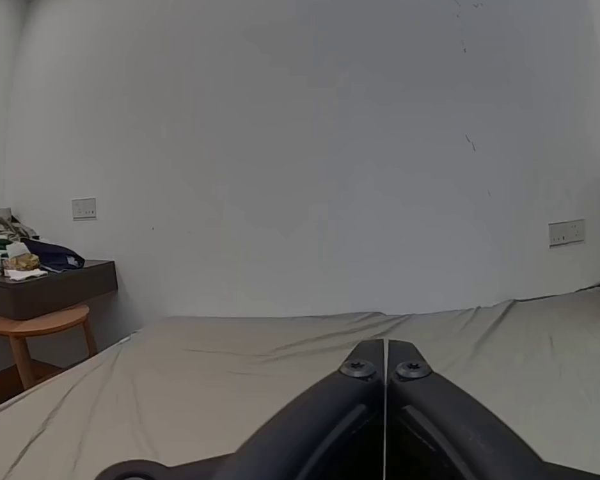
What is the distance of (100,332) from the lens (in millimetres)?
1716

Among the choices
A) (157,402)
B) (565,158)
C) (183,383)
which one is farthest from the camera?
(565,158)

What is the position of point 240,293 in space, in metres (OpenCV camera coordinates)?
(-0.250, 0.221, 1.507)

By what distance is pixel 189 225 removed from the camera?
1.525m

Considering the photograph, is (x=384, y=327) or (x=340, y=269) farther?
(x=340, y=269)

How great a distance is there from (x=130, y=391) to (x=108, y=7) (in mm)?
1797

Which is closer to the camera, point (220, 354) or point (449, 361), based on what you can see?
point (449, 361)

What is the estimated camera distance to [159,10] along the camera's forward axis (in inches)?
57.83

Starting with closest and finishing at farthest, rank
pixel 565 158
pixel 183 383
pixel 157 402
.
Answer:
pixel 157 402 → pixel 183 383 → pixel 565 158

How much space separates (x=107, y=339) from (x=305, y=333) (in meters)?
1.110

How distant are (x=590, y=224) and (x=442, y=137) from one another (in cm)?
73.8

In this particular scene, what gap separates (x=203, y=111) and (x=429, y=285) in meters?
1.163

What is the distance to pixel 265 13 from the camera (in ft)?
4.468

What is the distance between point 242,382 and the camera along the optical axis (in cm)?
95.5

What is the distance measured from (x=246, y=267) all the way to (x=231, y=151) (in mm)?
467

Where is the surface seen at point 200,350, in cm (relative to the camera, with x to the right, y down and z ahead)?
(-34.4, 37.3, 119.6)

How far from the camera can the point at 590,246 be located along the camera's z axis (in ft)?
3.830

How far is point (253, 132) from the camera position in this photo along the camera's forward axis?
1423mm

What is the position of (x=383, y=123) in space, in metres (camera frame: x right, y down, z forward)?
(0.310, -0.444, 1.308)

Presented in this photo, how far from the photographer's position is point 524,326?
101.7 centimetres

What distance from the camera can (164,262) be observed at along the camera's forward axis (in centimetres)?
157.2

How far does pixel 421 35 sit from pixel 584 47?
754mm
